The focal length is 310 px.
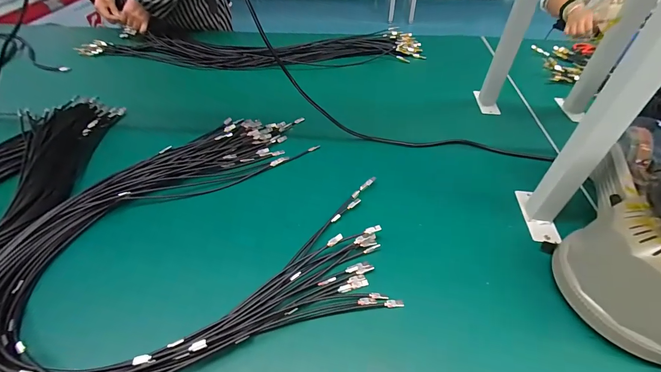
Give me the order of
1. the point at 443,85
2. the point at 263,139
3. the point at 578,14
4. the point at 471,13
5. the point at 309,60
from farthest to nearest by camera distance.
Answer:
1. the point at 471,13
2. the point at 578,14
3. the point at 309,60
4. the point at 443,85
5. the point at 263,139

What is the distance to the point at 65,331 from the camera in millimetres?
373

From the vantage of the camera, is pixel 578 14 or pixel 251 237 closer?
pixel 251 237

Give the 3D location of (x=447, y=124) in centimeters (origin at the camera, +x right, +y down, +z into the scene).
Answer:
(28.8, -15.0, 76.7)

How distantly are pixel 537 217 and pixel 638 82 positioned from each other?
0.207 m

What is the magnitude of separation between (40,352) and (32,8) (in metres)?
1.597

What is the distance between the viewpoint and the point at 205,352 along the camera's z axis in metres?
0.327

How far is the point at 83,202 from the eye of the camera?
18.02 inches

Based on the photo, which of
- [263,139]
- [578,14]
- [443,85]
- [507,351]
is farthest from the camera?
[578,14]

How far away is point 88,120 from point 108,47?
1.473 ft

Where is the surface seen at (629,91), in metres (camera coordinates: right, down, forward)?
(0.304, -0.096, 0.317)

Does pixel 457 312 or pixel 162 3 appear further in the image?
pixel 162 3

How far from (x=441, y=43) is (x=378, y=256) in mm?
779

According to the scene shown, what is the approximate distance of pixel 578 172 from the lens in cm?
39.0

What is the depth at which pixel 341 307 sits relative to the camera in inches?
14.74

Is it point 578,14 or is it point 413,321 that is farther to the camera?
point 578,14

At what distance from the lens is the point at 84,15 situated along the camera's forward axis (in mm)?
1584

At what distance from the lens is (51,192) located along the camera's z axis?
0.496m

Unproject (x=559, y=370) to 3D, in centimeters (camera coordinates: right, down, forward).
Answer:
(25.5, 20.5, 34.7)

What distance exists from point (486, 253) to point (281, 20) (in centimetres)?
234.1

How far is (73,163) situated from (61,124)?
0.114 m

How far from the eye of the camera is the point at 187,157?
541 millimetres

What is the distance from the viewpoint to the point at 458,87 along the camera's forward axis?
2.519 ft
